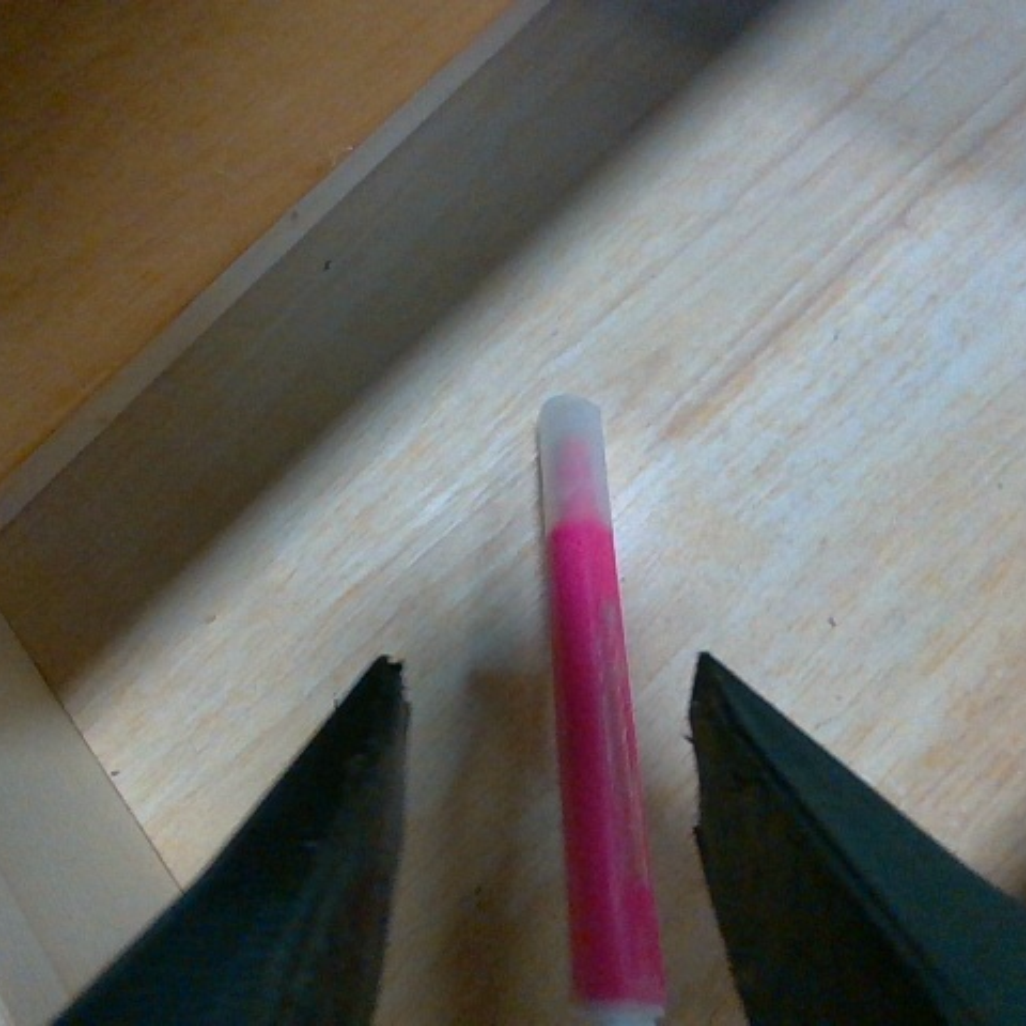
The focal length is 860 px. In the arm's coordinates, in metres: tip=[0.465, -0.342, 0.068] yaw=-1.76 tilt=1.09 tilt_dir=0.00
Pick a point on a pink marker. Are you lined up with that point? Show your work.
Pink marker: at (597, 811)
Spot straight below the gripper: (613, 822)
Gap right in the picture: about -0.002 m
Gap up in the picture: about 0.002 m
Picture right, in the arm's axes = (cos(yaw), sin(yaw)) = (cos(-1.76), sin(-1.76)) = (-0.188, -0.982)
Picture up, in the arm's axes = (-sin(yaw), cos(yaw)) = (0.982, -0.188)
Move = gap right * picture right + gap up * picture up = -0.002 * (-0.188, -0.982) + 0.002 * (0.982, -0.188) = (0.002, 0.002) m
Goal = tip + move = (0.465, -0.342) + (0.002, 0.002) = (0.467, -0.340) m
Distance to move = sqrt(0.002^2 + 0.002^2) = 0.003 m
Lined up (within 0.02 m)? 0.003 < 0.02, so yes
